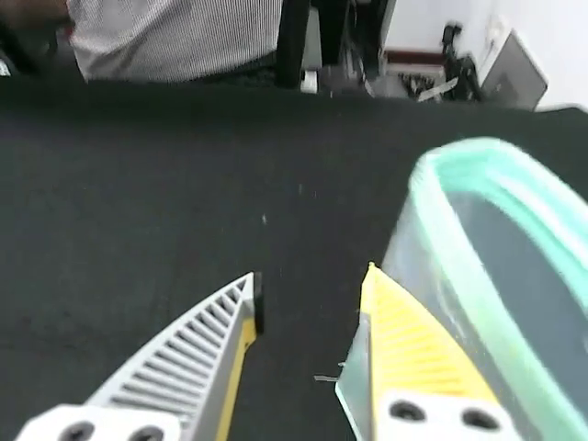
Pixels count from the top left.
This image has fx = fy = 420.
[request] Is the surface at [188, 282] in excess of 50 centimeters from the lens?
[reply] no
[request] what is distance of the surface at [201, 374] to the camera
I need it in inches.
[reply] 3.6 inches from the camera.
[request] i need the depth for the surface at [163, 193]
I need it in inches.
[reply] The depth is 15.1 inches.
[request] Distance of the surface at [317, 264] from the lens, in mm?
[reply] It's about 343 millimeters away.
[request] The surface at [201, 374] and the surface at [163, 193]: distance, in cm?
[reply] Somewhere around 31.2 centimeters.
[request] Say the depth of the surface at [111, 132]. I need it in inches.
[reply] The camera is 17.1 inches from the surface at [111, 132].
